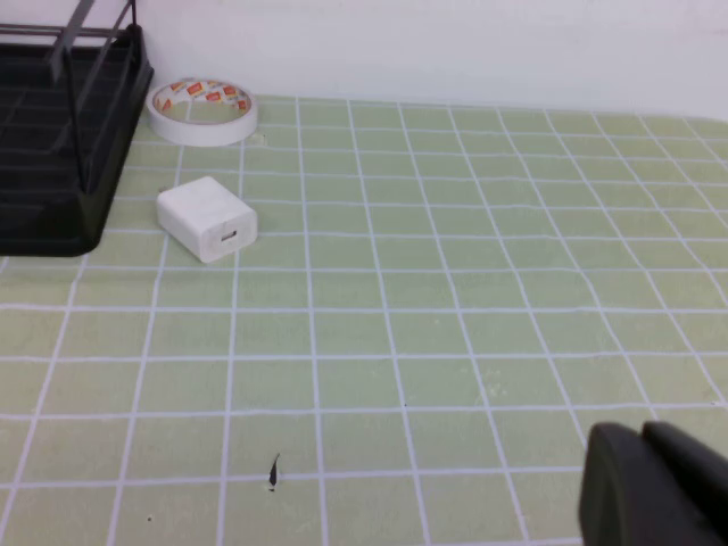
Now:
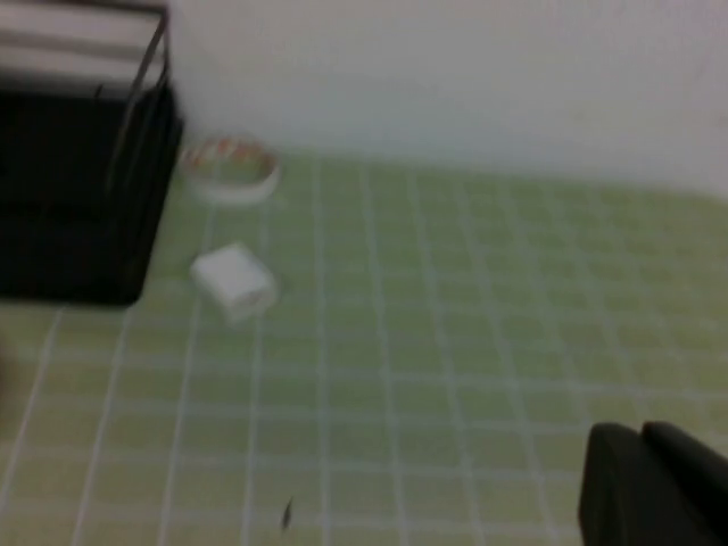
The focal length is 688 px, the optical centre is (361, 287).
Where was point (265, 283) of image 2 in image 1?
[241, 214]
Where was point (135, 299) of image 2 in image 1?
[93, 246]
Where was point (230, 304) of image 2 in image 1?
[199, 238]
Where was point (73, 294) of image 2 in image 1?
[19, 237]
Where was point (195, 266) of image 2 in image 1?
[159, 200]
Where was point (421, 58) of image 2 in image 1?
out of view
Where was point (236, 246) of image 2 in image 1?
[206, 178]
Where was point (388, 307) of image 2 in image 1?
[382, 239]
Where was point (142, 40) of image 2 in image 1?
out of view
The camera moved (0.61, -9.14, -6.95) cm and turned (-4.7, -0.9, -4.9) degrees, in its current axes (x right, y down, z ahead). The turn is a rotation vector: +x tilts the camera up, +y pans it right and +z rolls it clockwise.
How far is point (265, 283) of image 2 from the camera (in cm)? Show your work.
In image 1: (241, 214)
Lens distortion: small
Without the rotation = (241, 214) rotated by (4.7, 0.9, 4.9) degrees = (260, 147)
Shift in y = 147 - 283 = -136 px
Pixels from centre = 147 - 287 = -140 px
Depth = (focal length * move down - pixels from centre * move ahead) / shift = (688 * (-9.14) - (-140) * (-6.95)) / (-136) = (-6288.32 - 973) / (-136) = -7261.32 / (-136) = 53.4 cm
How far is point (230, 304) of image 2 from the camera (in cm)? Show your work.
In image 1: (199, 238)
Lens distortion: small
Without the rotation = (199, 238) rotated by (4.7, 0.9, 4.9) degrees = (216, 168)
Shift in y = 168 - 304 = -136 px
Pixels from centre = 168 - 287 = -119 px
Depth = (focal length * move down - pixels from centre * move ahead) / shift = (688 * (-9.14) - (-119) * (-6.95)) / (-136) = (-6288.32 - 827.05) / (-136) = -7115.37 / (-136) = 52.3 cm
